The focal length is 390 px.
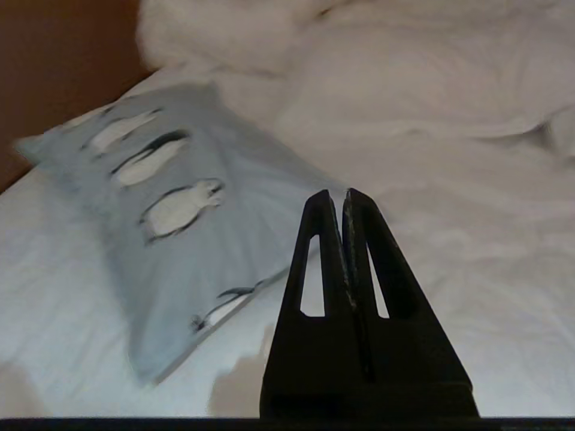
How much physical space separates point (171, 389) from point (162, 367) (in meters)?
0.075

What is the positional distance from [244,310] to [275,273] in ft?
0.252

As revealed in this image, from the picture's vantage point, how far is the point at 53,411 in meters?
0.485

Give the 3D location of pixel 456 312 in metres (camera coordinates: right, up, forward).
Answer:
(0.232, -0.133, 0.518)

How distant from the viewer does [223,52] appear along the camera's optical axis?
3.629 feet

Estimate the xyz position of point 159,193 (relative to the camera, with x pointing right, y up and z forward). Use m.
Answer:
(-0.164, 0.028, 0.513)

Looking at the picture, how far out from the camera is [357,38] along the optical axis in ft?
3.073

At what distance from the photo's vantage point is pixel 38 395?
0.490 meters

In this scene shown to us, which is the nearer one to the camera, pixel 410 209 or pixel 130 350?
pixel 130 350

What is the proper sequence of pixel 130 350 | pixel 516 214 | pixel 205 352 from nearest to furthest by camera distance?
pixel 130 350
pixel 205 352
pixel 516 214

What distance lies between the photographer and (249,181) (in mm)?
508

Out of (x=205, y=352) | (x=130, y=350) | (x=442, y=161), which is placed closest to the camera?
(x=130, y=350)

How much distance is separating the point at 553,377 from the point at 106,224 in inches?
23.71

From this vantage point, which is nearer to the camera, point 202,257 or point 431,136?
point 202,257

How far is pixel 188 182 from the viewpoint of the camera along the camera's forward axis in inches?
19.98

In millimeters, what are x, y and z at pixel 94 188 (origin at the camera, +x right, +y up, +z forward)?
(-276, 38, 579)

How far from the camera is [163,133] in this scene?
579mm

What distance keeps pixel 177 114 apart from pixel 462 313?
1.666 ft

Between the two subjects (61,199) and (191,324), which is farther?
(61,199)

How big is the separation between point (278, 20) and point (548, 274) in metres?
0.889

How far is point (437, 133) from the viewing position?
886mm

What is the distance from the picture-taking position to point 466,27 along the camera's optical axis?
0.961m

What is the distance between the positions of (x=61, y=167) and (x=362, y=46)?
679 millimetres
